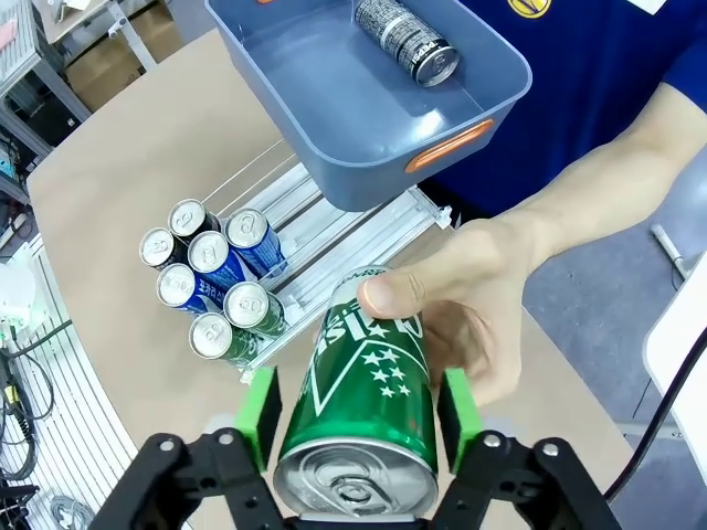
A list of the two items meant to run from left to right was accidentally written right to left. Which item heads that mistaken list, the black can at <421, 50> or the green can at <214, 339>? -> The black can.
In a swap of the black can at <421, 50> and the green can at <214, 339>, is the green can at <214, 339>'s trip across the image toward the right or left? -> Right.
